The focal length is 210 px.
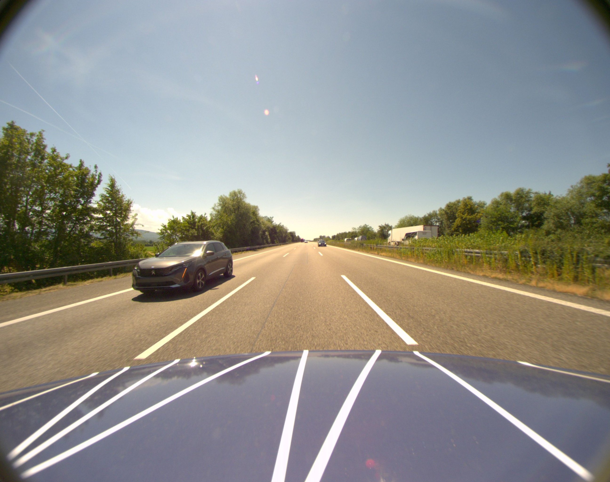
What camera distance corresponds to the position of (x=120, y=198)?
1461cm

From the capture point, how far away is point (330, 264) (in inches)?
533

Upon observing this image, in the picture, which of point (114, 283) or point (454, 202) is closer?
point (114, 283)

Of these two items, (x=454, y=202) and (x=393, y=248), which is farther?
(x=454, y=202)

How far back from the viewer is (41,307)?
6057 millimetres

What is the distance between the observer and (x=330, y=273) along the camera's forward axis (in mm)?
10342

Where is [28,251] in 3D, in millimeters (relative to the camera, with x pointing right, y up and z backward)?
(-13311, -377, -10267)

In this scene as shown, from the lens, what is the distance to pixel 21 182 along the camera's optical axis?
958 centimetres

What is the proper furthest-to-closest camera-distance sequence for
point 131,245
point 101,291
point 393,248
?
point 393,248
point 131,245
point 101,291

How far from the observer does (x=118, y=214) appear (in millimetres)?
14574

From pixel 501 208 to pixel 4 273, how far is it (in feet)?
159

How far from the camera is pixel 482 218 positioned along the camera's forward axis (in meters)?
39.9

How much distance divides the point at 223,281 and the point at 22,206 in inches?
474

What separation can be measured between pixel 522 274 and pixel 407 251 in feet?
29.8

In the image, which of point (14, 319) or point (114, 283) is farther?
point (114, 283)

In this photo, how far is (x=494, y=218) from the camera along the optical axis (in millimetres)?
32043

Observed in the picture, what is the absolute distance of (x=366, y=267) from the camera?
1186 centimetres

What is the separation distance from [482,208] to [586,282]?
44479 mm

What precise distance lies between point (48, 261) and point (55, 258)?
1.07 meters

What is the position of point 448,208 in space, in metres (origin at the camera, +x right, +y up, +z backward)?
(30.61, 7.55, -45.91)

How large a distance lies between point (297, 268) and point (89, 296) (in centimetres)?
853

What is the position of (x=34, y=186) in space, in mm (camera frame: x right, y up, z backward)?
(-14018, 2948, -11035)

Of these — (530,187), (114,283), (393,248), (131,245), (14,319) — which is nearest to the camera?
(14,319)
